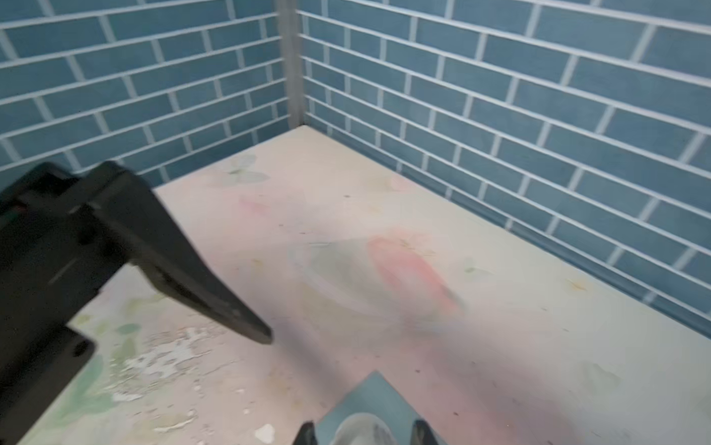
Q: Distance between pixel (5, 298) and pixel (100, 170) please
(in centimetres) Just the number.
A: 4.8
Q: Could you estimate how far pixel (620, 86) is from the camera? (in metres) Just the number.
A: 0.413
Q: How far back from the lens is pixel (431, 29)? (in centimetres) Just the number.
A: 55.7
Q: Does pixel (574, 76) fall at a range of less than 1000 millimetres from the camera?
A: yep
